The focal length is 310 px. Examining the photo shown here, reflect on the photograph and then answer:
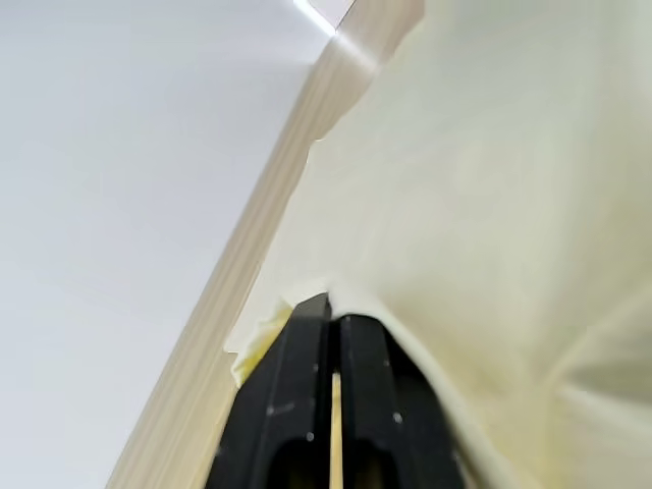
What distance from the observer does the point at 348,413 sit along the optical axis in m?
0.056

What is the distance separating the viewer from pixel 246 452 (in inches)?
1.97

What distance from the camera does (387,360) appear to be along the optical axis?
6.1 cm
